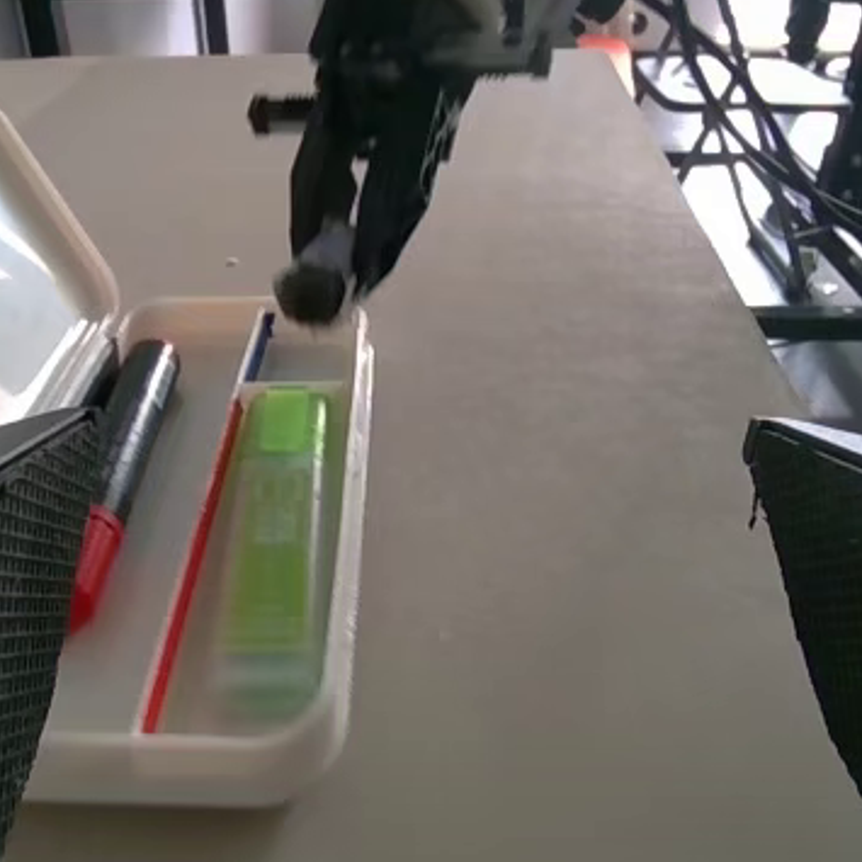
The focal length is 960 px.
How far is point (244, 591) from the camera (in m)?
0.241
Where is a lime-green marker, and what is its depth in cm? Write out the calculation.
Location: (273, 620)
Edges: (231, 551), (319, 553)
Apparent size = √((319 - 231)² + (553 - 551)²) = 88 px
Actual size ≈ 2.3 cm
Depth = focal length · actual size / apparent size = 960 · 2.3 / 88 = 25.1 cm
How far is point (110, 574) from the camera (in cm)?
25.5
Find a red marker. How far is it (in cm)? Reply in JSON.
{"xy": [144, 389], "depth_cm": 31.4}
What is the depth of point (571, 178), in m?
0.540
